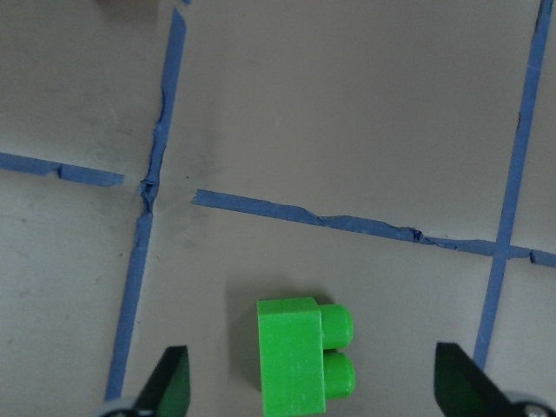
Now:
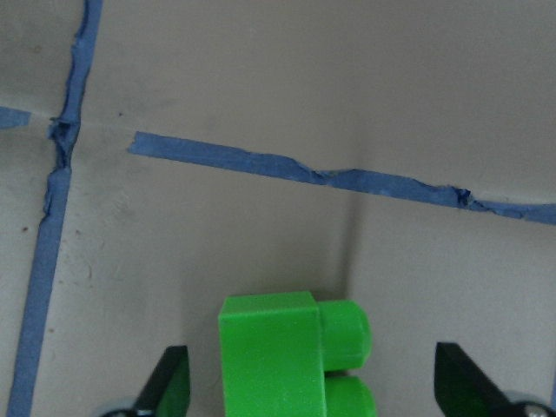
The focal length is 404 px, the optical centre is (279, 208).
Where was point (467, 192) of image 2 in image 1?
[420, 232]
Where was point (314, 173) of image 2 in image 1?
[318, 218]
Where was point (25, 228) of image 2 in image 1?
[121, 254]
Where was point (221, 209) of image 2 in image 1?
[255, 242]
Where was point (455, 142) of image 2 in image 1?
[412, 198]
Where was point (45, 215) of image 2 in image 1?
[135, 245]
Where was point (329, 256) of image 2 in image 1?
[326, 274]
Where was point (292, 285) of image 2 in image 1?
[301, 293]
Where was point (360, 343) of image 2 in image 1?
[346, 332]
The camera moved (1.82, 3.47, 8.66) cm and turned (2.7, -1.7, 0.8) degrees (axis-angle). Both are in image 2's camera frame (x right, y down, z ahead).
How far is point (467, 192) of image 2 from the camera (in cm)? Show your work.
In image 1: (420, 232)
Lens distortion: small
With the camera's turn undone = (420, 232) rotated by (-2.7, 1.7, -0.8) degrees = (435, 249)
Parallax in y = 249 - 192 = 57 px
Pixels from centre = 249 - 208 = 41 px
Depth = (focal length * move down - pixels from centre * move ahead) / parallax = (404 * 3.47 - 41 * 8.66) / 57 = (1401.88 - 355.06) / 57 = 1046.82 / 57 = 18.4 cm
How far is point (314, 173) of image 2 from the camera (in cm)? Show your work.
In image 1: (318, 218)
Lens distortion: small
With the camera's turn undone = (318, 218) rotated by (-2.7, 1.7, -0.8) degrees = (331, 237)
Parallax in y = 237 - 173 = 64 px
Pixels from centre = 237 - 208 = 29 px
Depth = (focal length * move down - pixels from centre * move ahead) / parallax = (404 * 3.47 - 29 * 8.66) / 64 = (1401.88 - 251.14) / 64 = 1150.74 / 64 = 18.0 cm
